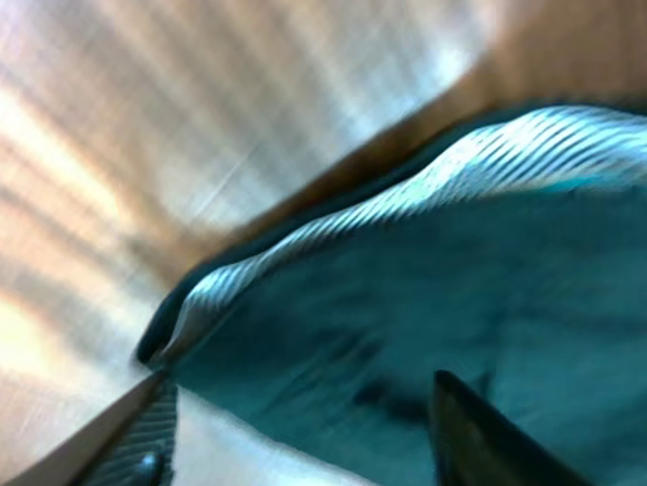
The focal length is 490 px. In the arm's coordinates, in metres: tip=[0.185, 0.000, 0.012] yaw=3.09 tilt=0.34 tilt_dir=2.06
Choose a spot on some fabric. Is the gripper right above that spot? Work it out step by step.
Fabric: pixel (555, 282)
Where the gripper would land: (283, 292)
Offset right in the picture ≈ 0.070 m
Offset up in the picture ≈ -0.005 m, after correcting for the viewing angle (in raw pixels, the point is above the landing spot)
Picture right, in the arm's axes = (cos(yaw), sin(yaw)) = (cos(3.09), sin(3.09)) = (-0.999, 0.052)
Picture up, in the arm's axes = (-sin(yaw), cos(yaw)) = (-0.052, -0.999)
Move = offset right × picture right + offset up × picture up = 0.070 × (-0.999, 0.052) + (-0.005) × (-0.052, -0.999) = (-0.070, 0.009) m
Goal = tip + move = (0.185, 0.000) + (-0.070, 0.009) = (0.115, 0.009) m
Length of the move = √((-0.070)² + 0.009²) = 0.071 m
Lined up (within 0.02 m)? 0.071 ≥ 0.02, so no
